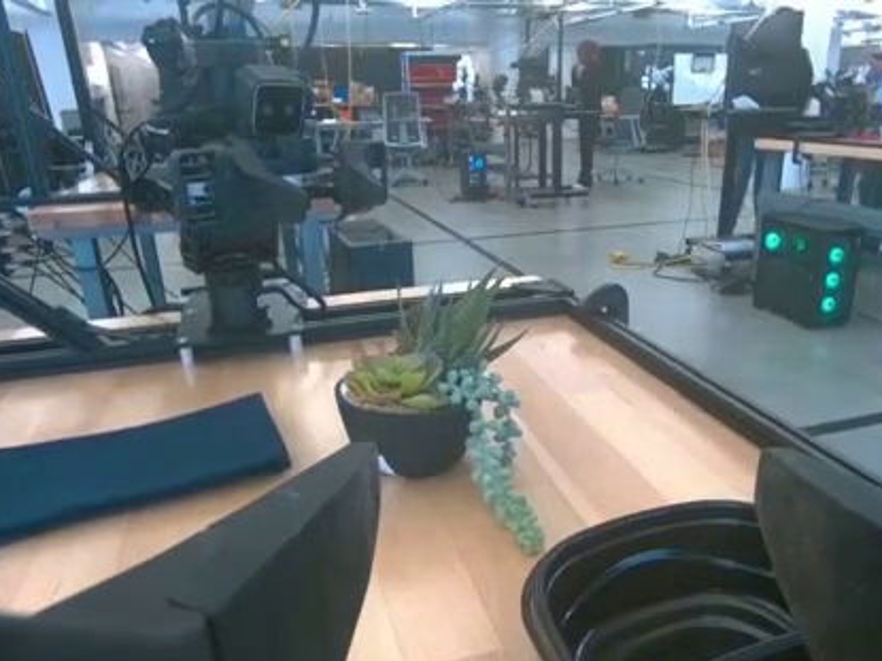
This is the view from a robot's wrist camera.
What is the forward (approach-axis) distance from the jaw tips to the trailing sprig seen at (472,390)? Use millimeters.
Estimated 329 mm.
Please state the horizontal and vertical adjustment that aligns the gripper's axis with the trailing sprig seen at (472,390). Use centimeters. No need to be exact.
The gripper should go 3 cm to the left and 11 cm down.
